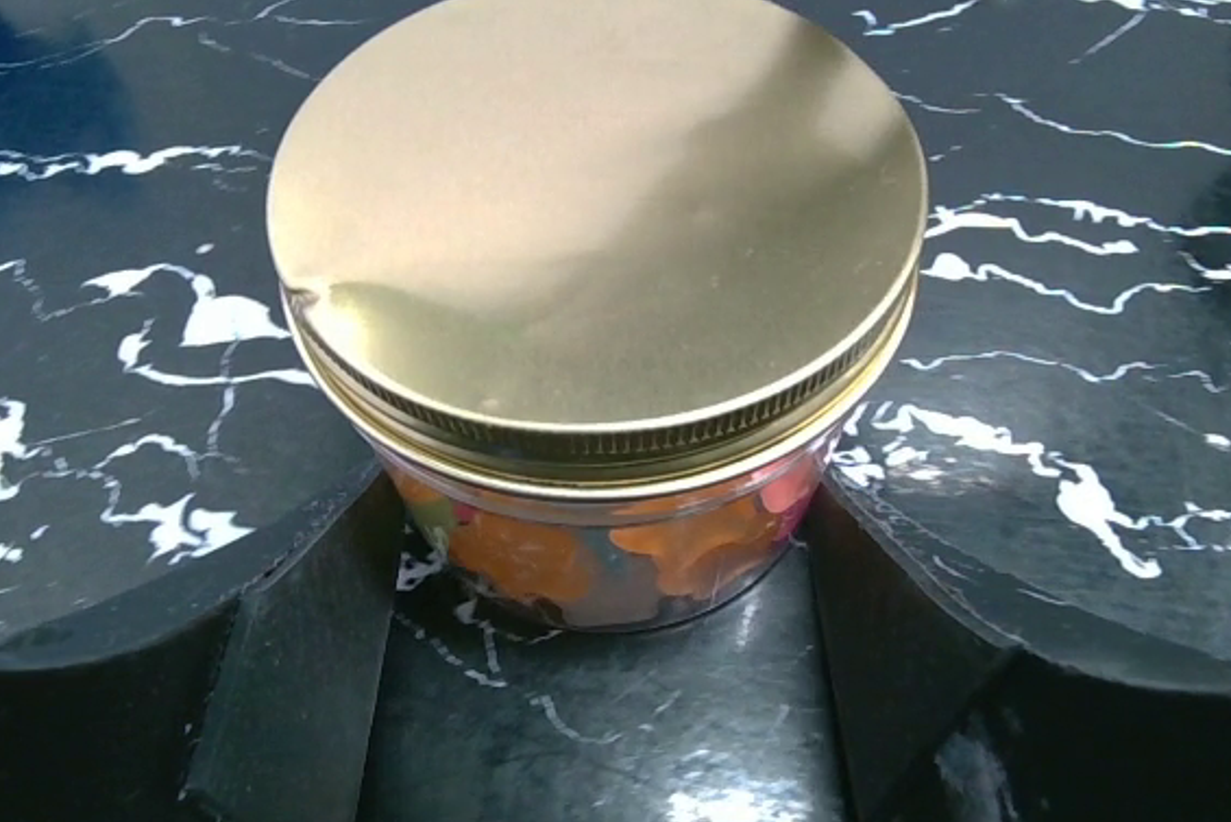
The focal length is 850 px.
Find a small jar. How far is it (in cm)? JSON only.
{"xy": [595, 216], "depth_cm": 9.9}
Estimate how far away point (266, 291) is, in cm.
18.6
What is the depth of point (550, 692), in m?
0.139
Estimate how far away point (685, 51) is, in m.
0.115
